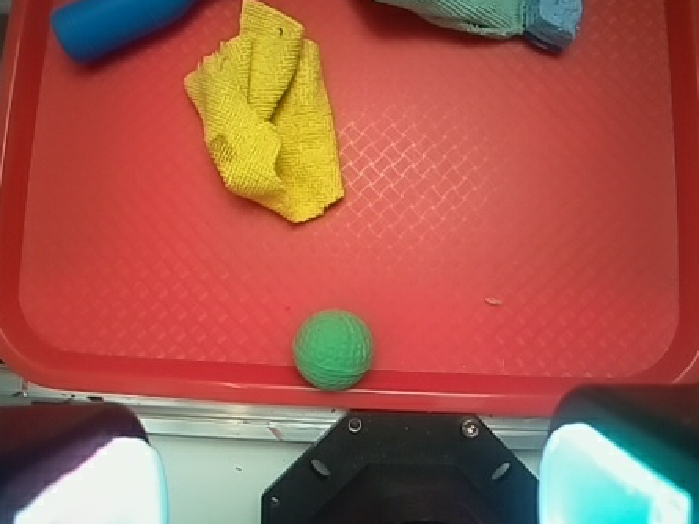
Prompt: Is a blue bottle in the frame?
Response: yes

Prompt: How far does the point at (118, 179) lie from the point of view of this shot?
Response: ~11.5 inches

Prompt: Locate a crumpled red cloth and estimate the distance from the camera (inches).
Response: not found

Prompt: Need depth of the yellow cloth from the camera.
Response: ~10.8 inches

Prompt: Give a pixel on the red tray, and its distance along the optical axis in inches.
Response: (516, 226), 11.5 inches

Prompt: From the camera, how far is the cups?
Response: cups not visible

